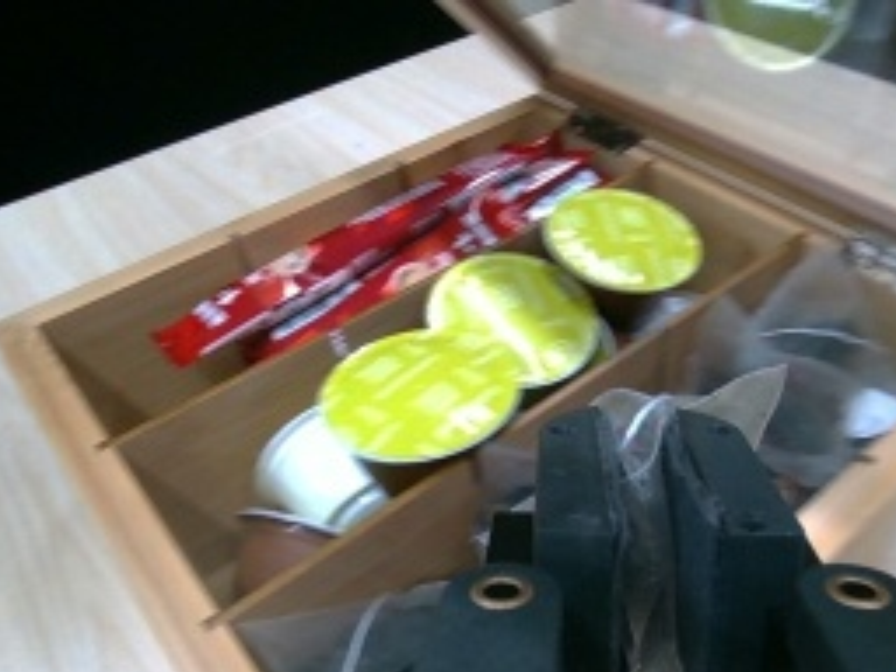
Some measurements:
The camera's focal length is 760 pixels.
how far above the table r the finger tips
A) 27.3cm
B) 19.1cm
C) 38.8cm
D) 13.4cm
D
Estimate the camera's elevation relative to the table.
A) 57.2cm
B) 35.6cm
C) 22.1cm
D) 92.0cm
C
